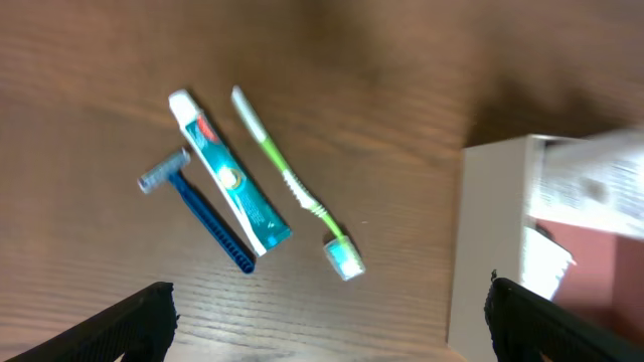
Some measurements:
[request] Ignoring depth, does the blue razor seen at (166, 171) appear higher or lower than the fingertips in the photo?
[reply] Higher.
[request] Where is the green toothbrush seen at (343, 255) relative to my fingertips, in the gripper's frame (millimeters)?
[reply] Right 18 mm, down 117 mm, forward 164 mm.
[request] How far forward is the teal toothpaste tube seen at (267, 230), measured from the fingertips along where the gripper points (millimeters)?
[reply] About 167 mm.
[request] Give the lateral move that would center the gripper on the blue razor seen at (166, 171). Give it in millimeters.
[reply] Left 133 mm.
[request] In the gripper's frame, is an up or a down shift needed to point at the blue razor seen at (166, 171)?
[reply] Down.
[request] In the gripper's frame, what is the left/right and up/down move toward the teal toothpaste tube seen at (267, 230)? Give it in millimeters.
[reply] Left 49 mm, down 92 mm.
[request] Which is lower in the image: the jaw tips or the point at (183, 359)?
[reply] The point at (183, 359).
